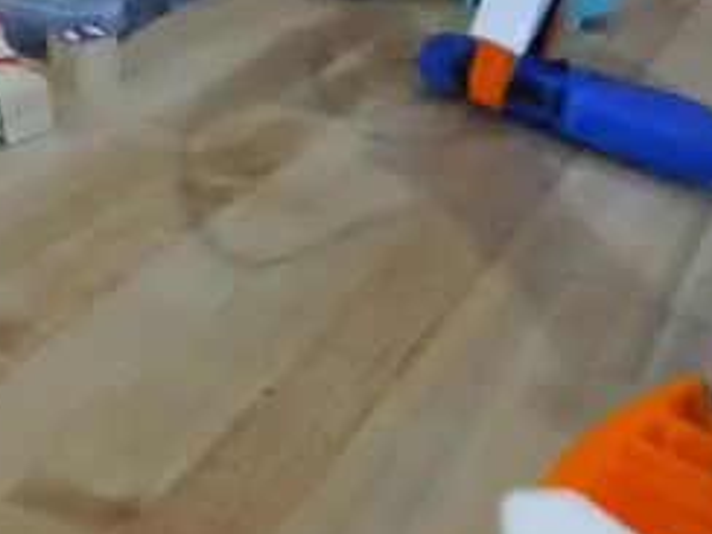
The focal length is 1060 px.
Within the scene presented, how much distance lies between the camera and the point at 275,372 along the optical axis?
445mm

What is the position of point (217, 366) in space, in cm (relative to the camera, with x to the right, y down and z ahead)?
(-5.7, 4.2, 44.6)

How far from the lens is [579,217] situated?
1.874 feet

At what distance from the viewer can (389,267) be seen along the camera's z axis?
0.517 metres

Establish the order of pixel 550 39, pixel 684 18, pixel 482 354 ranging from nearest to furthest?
1. pixel 482 354
2. pixel 550 39
3. pixel 684 18

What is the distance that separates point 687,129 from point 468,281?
0.178m

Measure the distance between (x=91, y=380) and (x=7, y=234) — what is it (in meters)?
0.119

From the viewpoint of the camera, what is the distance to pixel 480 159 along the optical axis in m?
0.619

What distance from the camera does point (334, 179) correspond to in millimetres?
586

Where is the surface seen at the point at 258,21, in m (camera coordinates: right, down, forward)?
(-0.066, -0.169, 0.769)

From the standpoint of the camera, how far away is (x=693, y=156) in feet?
1.944

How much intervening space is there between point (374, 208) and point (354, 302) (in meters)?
0.088

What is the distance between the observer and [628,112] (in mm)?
606

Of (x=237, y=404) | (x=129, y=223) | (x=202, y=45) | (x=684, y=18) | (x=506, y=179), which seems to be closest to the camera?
(x=237, y=404)

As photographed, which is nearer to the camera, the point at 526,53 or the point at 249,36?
the point at 526,53

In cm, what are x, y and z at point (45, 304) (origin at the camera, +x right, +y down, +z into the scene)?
(-13.3, 1.7, 47.5)

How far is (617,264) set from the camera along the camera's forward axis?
534 millimetres

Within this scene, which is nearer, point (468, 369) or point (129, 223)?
point (468, 369)

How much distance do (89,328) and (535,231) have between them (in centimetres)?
23.1

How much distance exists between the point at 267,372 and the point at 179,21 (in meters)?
0.384

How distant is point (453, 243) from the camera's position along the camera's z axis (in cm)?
53.9

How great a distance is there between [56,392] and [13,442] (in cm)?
3.1

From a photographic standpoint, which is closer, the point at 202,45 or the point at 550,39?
the point at 550,39
